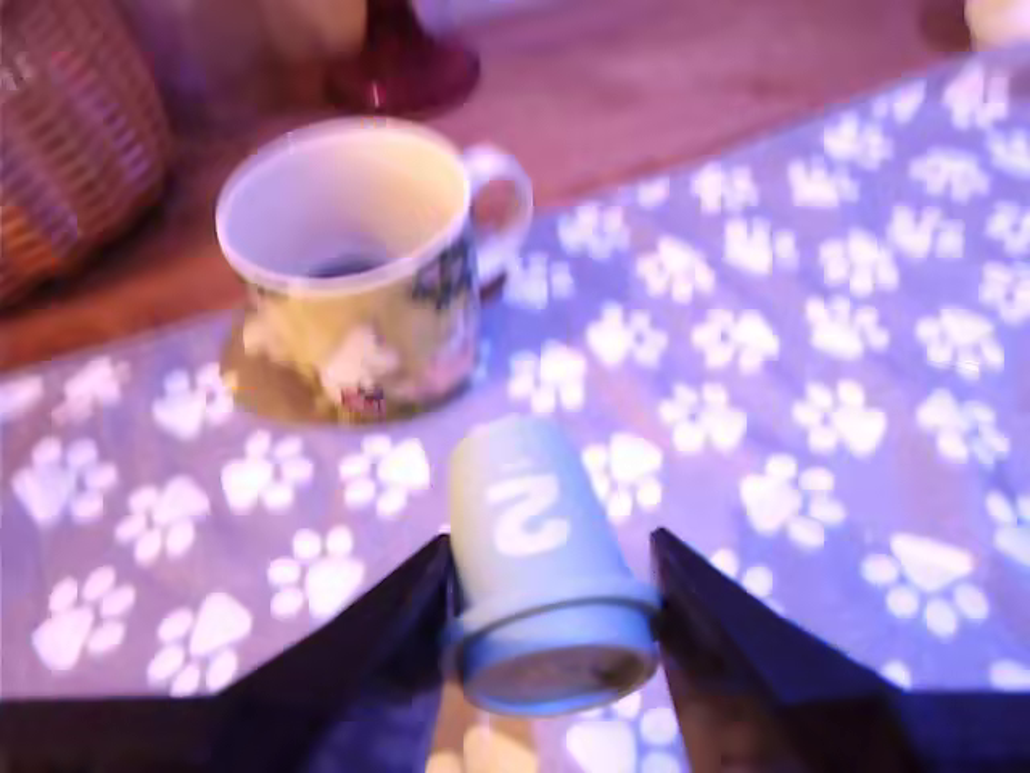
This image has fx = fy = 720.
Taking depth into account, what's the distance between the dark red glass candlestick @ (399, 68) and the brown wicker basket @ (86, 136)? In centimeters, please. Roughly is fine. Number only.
17
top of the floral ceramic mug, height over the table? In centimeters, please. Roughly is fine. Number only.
8
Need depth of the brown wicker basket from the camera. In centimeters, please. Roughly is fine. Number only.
30
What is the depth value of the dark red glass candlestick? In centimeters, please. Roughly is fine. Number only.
41
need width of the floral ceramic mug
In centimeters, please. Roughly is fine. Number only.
9
